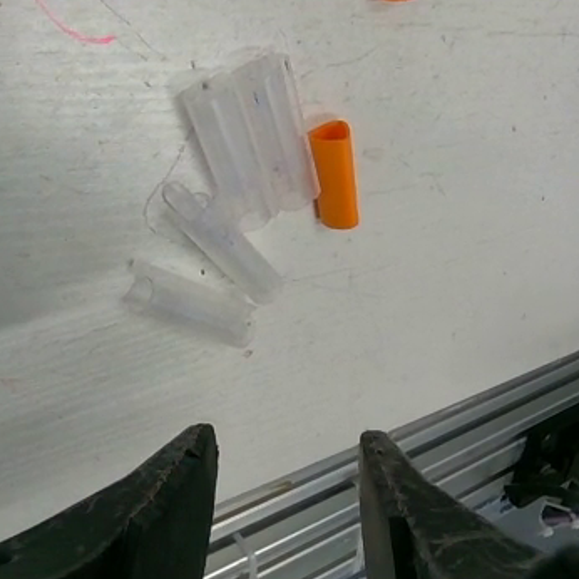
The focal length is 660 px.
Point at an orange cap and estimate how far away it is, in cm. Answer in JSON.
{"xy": [330, 141], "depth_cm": 18.1}
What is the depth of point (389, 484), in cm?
10.6
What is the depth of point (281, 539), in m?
0.306
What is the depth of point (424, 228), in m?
0.238
